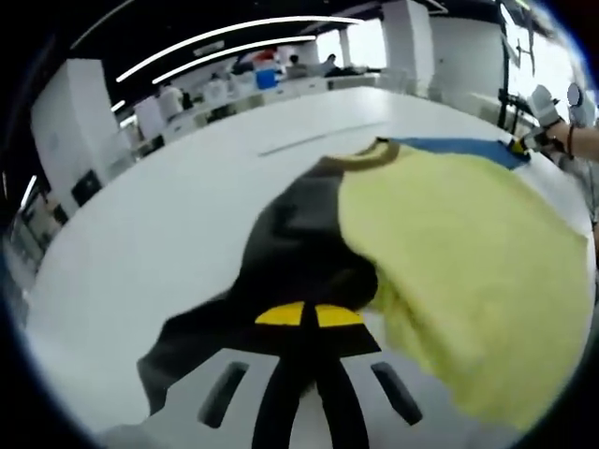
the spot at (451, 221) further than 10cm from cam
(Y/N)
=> Y
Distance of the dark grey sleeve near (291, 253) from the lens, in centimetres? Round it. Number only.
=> 14
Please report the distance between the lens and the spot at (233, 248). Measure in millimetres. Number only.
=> 183
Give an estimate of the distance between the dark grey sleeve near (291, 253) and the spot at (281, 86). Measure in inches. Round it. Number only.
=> 89
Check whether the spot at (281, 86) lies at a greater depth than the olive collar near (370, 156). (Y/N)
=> Y
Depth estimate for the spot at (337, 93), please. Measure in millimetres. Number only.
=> 793
